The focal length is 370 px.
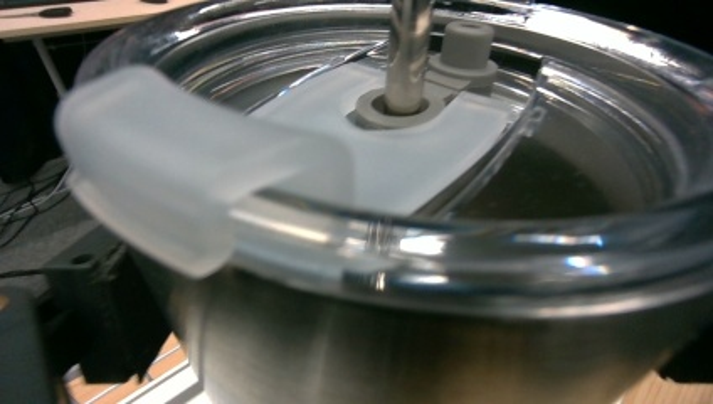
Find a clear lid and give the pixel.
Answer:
(471, 244)

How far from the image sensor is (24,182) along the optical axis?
62.89 inches

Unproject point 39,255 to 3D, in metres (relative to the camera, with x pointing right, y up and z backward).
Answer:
(-1.167, -0.194, -1.331)

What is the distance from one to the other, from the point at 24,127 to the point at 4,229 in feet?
1.44

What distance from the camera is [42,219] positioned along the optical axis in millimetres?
1463

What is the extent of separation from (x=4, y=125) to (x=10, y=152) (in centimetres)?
11.7

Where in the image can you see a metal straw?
[407,51]

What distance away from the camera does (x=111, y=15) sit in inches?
44.56

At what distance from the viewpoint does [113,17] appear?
112.6cm

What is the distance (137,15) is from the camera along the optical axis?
3.759 ft

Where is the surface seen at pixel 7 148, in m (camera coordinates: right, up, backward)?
(-1.451, 0.222, -1.507)

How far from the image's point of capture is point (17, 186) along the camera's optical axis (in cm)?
157.9

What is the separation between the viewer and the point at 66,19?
3.593 feet

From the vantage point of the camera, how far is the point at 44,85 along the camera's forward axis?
151.8 centimetres
